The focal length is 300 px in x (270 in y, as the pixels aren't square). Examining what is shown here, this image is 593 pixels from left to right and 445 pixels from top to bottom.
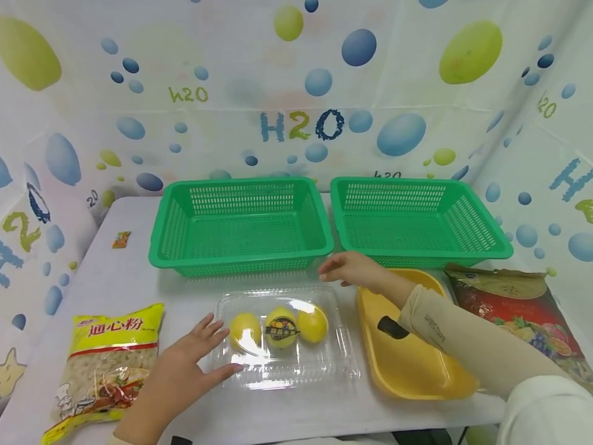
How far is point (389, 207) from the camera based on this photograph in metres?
0.785

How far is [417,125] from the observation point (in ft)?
2.428

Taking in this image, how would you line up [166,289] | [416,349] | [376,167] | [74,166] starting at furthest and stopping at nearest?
1. [376,167]
2. [74,166]
3. [166,289]
4. [416,349]

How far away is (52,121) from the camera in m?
0.605

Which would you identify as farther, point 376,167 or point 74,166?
point 376,167

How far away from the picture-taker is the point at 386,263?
663mm

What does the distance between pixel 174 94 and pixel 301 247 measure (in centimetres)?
45.6

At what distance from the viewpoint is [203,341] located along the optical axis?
0.371 meters

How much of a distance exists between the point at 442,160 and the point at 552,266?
1.210ft

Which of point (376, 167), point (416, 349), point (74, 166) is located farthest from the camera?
point (376, 167)

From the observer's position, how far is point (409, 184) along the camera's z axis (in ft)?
2.536

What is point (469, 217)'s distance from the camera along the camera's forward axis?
0.710m

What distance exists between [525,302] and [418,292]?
34.7cm

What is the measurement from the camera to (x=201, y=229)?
0.706 meters

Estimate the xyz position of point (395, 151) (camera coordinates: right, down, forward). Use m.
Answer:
(0.265, -0.211, 0.794)

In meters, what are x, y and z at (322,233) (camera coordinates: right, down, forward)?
(0.053, 0.026, 0.606)

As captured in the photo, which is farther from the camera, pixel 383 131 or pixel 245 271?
pixel 383 131

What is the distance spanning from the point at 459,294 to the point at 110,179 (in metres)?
0.899

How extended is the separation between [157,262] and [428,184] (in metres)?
0.668

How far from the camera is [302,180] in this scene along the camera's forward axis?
72.0 centimetres

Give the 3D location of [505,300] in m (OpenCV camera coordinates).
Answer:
(0.402, 0.166, 0.579)

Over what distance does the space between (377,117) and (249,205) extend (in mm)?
405
